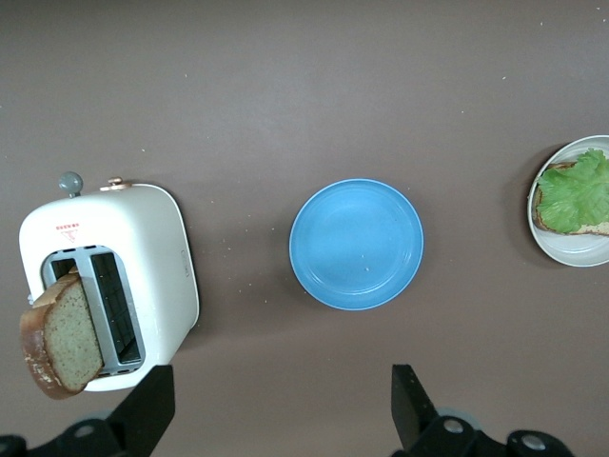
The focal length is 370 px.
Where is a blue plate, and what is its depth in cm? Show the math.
Location: (356, 237)
Edges: (289, 244), (422, 244)
Size in pixels = 422 - 289 = 133 px
True size: about 19.9 cm
Depth = focal length * true size / size in pixels = 370 * 19.9 / 133 = 55.4 cm
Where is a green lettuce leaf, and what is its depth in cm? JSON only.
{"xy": [574, 190], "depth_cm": 53.0}
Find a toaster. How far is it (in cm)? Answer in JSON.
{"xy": [121, 233], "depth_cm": 38.4}
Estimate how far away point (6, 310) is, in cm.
55.7
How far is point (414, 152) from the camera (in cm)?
54.2
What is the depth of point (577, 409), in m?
0.637
